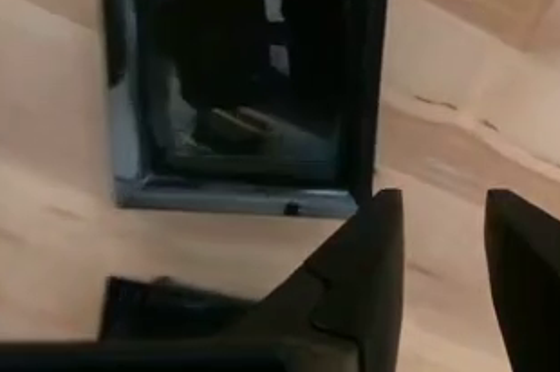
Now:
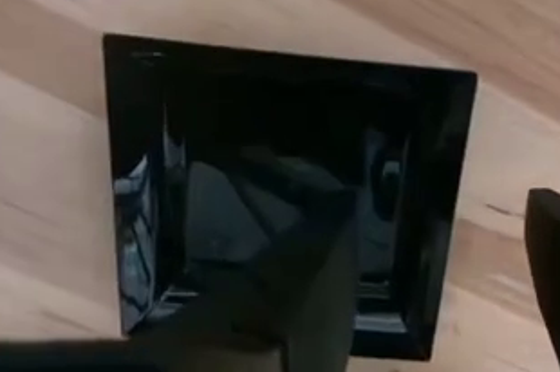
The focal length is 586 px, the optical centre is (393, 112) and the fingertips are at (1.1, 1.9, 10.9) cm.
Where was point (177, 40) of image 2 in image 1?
out of view
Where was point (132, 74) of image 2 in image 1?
out of view
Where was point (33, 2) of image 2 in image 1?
out of view
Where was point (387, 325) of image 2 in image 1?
[339, 200]
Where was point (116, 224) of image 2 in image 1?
[108, 122]
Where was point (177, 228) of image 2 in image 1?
[160, 118]
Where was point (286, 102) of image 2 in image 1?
[242, 3]
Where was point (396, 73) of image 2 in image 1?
out of view
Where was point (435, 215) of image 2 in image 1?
[362, 101]
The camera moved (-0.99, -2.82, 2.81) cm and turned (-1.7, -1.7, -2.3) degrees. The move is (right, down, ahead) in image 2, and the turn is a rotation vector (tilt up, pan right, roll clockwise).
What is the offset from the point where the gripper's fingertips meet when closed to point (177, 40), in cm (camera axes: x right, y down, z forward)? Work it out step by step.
In image 1: out of view, so can't triangulate
Depth ~ 10.4 cm
Right of the camera = (x - centre x) * depth / focal length = (177 - 393) * 10.4 / 586 = -3.8 cm
Down from the camera = (y - centre y) * depth / focal length = (40 - 112) * 10.4 / 586 = -1.3 cm
From the fingertips = (right, down, depth) - fingertips = (-3.8, -1.3, 10.4) - (1.1, 1.9, 10.9) = (-4.9, -3.2, -0.5) cm
Would closing now pinch that exact spot? no
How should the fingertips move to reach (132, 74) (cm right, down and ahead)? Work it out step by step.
In image 1: out of view, so can't triangulate
Depth ~ 10.5 cm
Right of the camera = (x - centre x) * depth / focal length = (132 - 393) * 10.5 / 586 = -4.7 cm
Down from the camera = (y - centre y) * depth / focal length = (74 - 112) * 10.5 / 586 = -0.7 cm
From the fingertips = (right, down, depth) - fingertips = (-4.7, -0.7, 10.5) - (1.1, 1.9, 10.9) = (-5.8, -2.6, -0.4) cm
Would closing now pinch that exact spot? no
